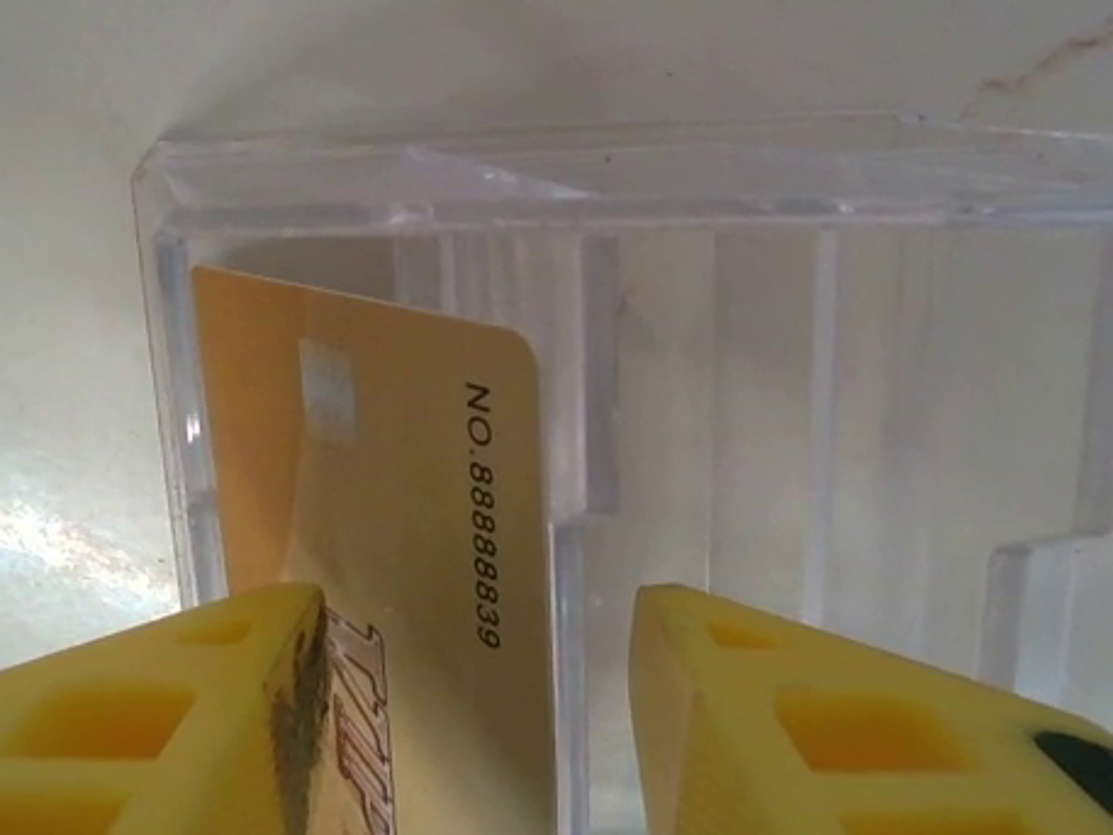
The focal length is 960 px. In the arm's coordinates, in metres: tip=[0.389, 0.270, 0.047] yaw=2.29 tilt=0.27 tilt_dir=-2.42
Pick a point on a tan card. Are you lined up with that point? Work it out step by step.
Tan card: pixel (376, 429)
Where the gripper would land: (479, 626)
Offset right in the picture ≈ -0.009 m
Offset up in the picture ≈ 0.021 m
Picture right, in the arm's axes = (cos(yaw), sin(yaw)) = (cos(2.29), sin(2.29)) = (-0.659, 0.752)
Picture up, in the arm's axes = (-sin(yaw), cos(yaw)) = (-0.752, -0.659)
Move = offset right × picture right + offset up × picture up = -0.009 × (-0.659, 0.752) + 0.021 × (-0.752, -0.659) = (-0.010, -0.021) m
New position = tip + move = (0.389, 0.270) + (-0.010, -0.021) = (0.379, 0.249) m
Distance to move = √((-0.010)² + (-0.021)²) = 0.023 m
Lined up (within 0.02 m)? 0.023 ≥ 0.02, so no
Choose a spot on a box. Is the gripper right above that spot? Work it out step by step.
Box: pixel (841, 346)
Where the gripper would land: (479, 626)
Offset right in the picture ≈ 0.046 m
Offset up in the picture ≈ 0.021 m
Picture right, in the arm's axes = (cos(yaw), sin(yaw)) = (cos(2.29), sin(2.29)) = (-0.659, 0.752)
Picture up, in the arm's axes = (-sin(yaw), cos(yaw)) = (-0.752, -0.659)
Move = offset right × picture right + offset up × picture up = 0.046 × (-0.659, 0.752) + 0.021 × (-0.752, -0.659) = (-0.046, 0.021) m
New position = tip + move = (0.389, 0.270) + (-0.046, 0.021) = (0.343, 0.291) m
Distance to move = √((-0.046)² + 0.021²) = 0.051 m
Lined up (within 0.02 m)? 0.051 ≥ 0.02, so no
